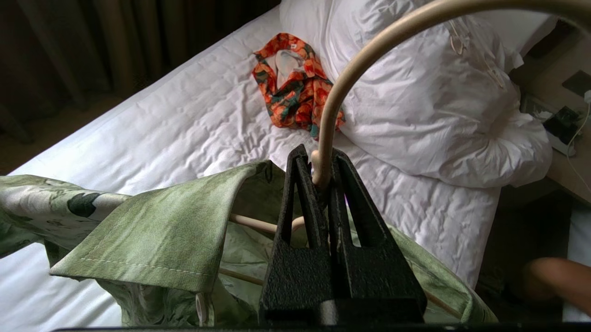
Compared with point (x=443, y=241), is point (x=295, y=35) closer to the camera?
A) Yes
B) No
B
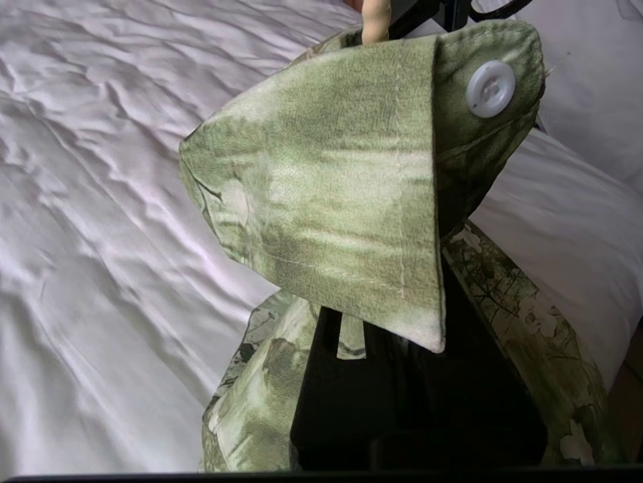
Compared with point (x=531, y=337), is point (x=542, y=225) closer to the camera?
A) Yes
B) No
B
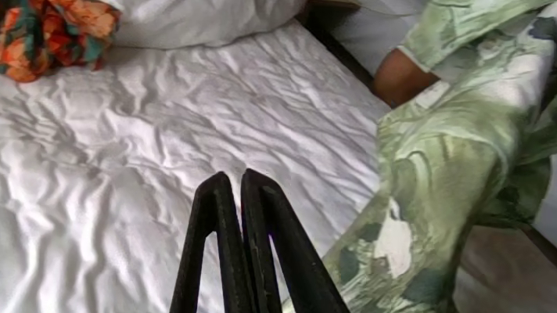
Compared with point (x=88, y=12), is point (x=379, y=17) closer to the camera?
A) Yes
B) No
B
